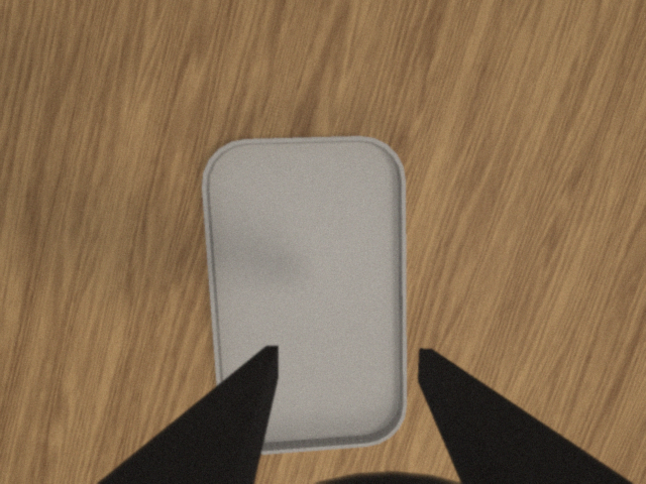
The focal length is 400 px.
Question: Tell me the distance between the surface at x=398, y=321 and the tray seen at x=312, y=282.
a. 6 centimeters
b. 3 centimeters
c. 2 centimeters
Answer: a.

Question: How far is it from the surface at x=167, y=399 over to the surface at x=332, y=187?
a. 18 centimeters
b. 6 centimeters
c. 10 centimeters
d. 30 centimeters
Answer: a.

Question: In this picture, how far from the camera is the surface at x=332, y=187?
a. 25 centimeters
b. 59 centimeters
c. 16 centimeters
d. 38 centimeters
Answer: a.

